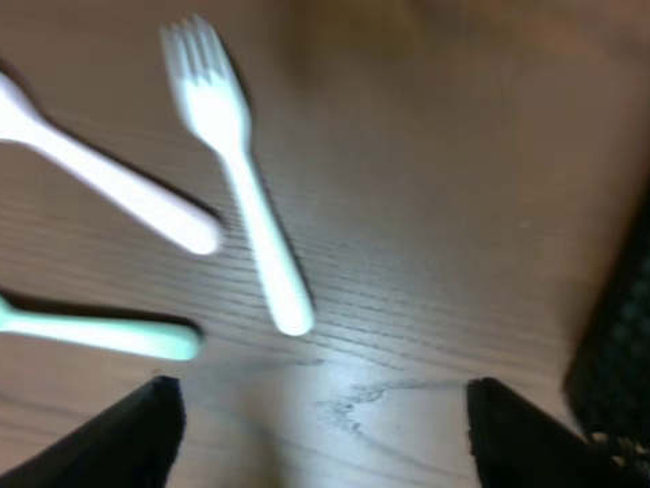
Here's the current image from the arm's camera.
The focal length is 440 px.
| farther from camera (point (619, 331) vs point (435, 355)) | point (435, 355) |
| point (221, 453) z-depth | 10.9 inches |
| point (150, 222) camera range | 8.8 inches |
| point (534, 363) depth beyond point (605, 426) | 1.7 inches |
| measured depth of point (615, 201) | 8.8 inches |
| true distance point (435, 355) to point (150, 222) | 6.8 inches |
